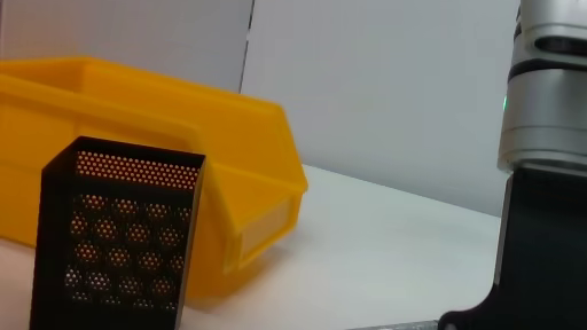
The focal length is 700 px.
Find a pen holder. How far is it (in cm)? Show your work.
Location: (118, 201)
Opposite edges: (37, 251), (187, 270)
Apparent size = √((187 - 37)² + (270 - 251)²) = 151 px
Actual size ≈ 7.2 cm
Depth = focal length · actual size / apparent size = 700 · 7.2 / 151 = 33.4 cm
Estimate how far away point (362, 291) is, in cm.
54.4
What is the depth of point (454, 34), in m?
0.832
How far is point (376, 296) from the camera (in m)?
0.542
